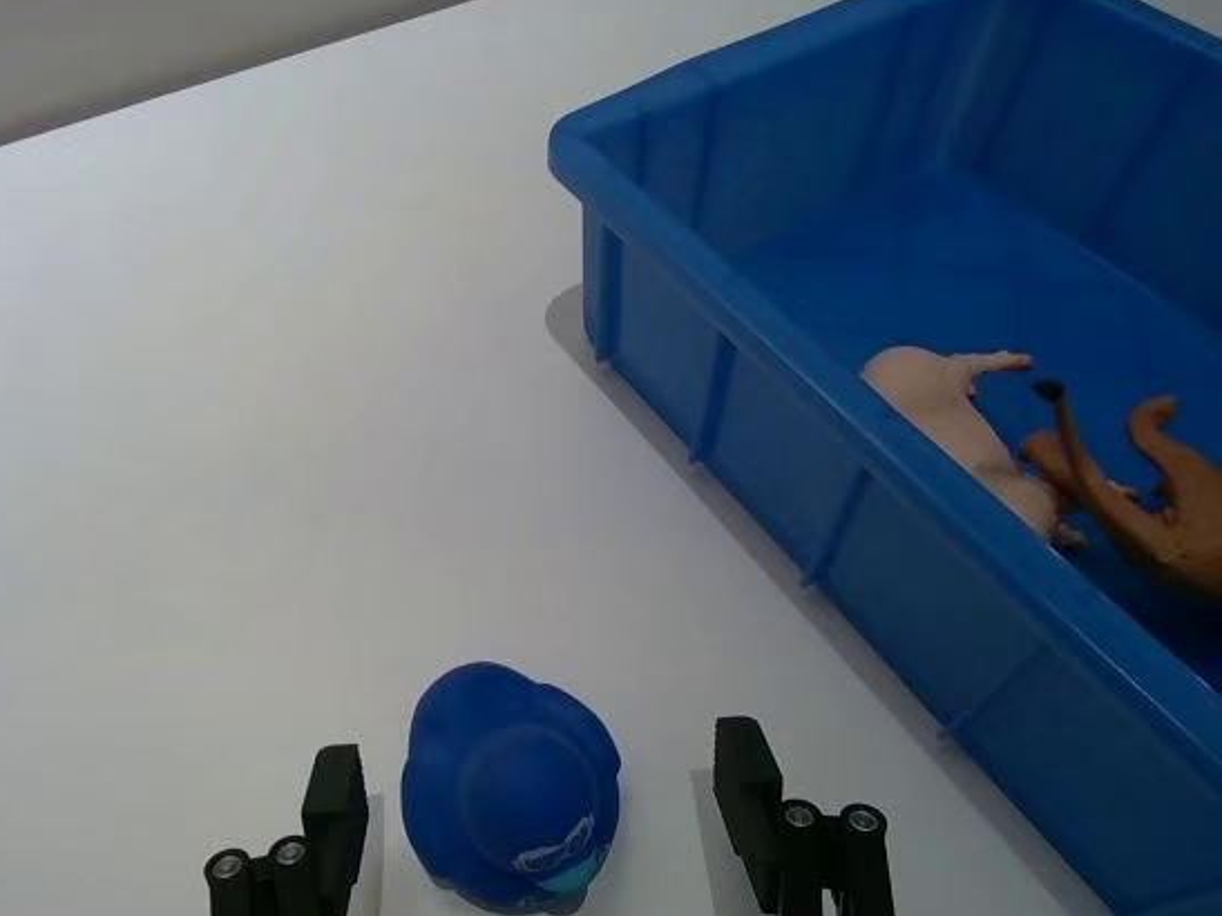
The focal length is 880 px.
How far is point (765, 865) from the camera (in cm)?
15.4
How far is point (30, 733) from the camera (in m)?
0.21
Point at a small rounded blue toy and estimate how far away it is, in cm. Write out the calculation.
Position in the image: (508, 800)
Edge pixels: (464, 899), (550, 685)
Span in pixels = √((550 - 464)² + (899 - 685)²) = 231 px
True span ≈ 4.5 cm
Distance from the camera = focal length × true span / span in pixels = 880 × 4.5 / 231 = 17.1 cm
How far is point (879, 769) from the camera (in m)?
0.20
